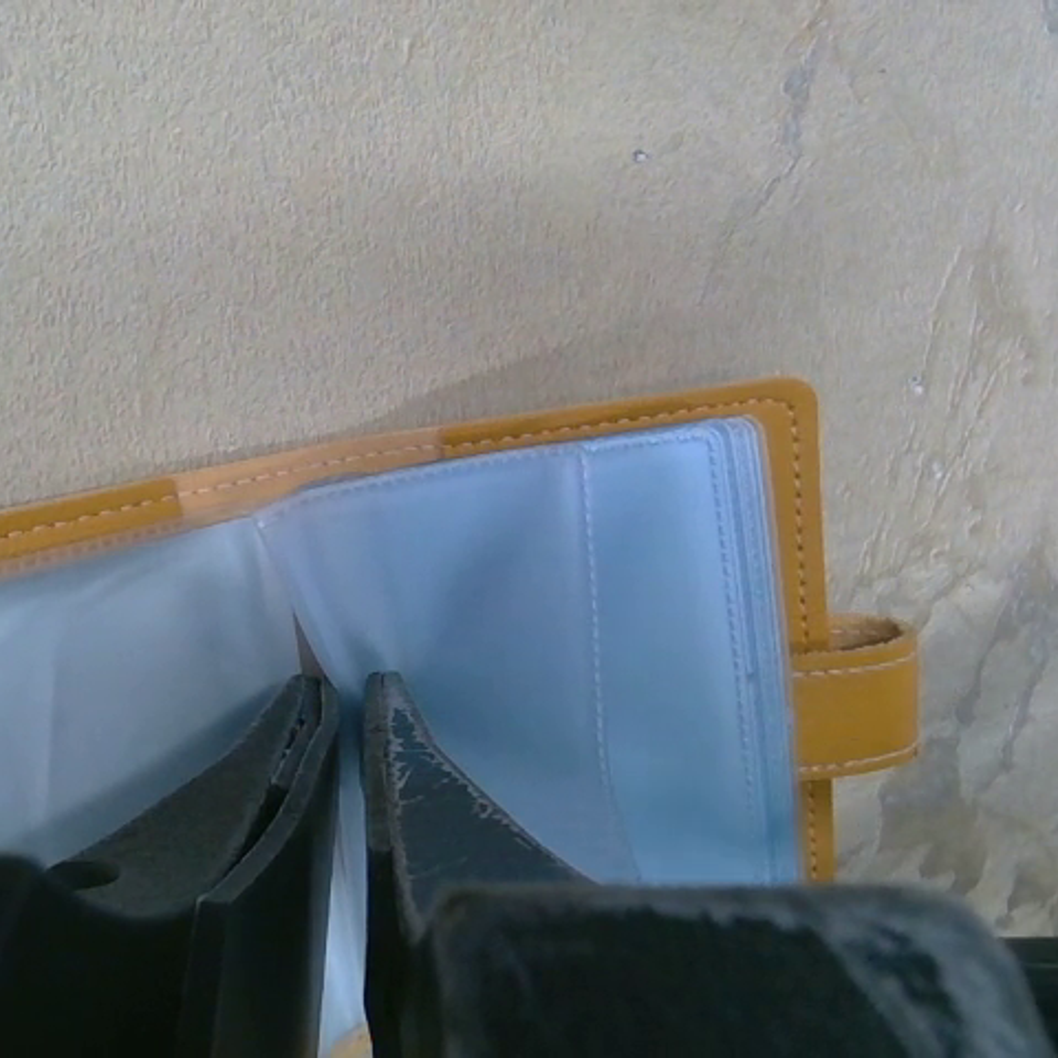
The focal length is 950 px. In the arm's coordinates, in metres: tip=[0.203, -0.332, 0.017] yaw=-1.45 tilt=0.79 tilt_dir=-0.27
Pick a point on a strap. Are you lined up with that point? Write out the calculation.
Strap: at (854, 677)
Spot straight below the gripper: (332, 685)
Gap right in the image ≈ 0.073 m
Gap up in the image ≈ 0.003 m
Image right, in the arm's axes = (cos(yaw), sin(yaw)) = (cos(-1.45), sin(-1.45)) = (0.121, -0.993)
Image up, in the arm's axes = (-sin(yaw), cos(yaw)) = (0.993, 0.121)
Move = gap right × image right + gap up × image up = 0.073 × (0.121, -0.993) + 0.003 × (0.993, 0.121) = (0.012, -0.072) m
Goal = tip + move = (0.203, -0.332) + (0.012, -0.072) = (0.215, -0.404) m
Distance to move = √(0.012² + (-0.072)²) = 0.073 m
Lined up (within 0.02 m)? 0.073 ≥ 0.02, so no
